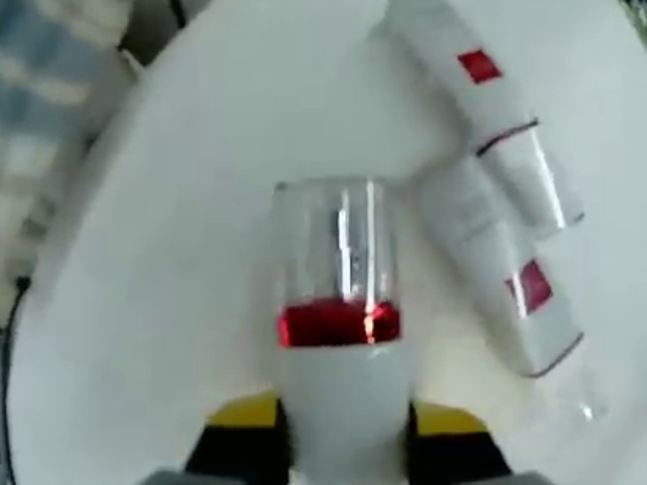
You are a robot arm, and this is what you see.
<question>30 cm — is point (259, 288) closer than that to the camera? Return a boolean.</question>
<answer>true</answer>
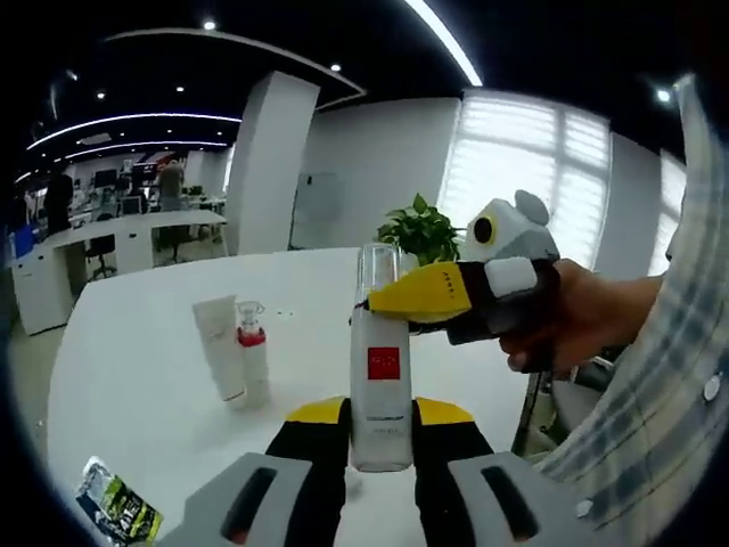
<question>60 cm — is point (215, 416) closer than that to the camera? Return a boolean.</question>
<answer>true</answer>
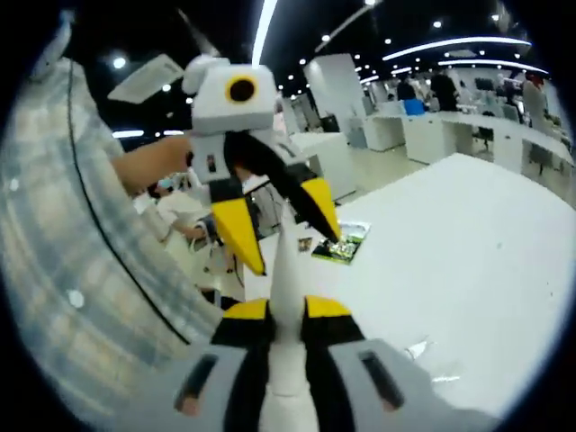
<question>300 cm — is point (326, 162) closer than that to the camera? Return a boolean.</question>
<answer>true</answer>
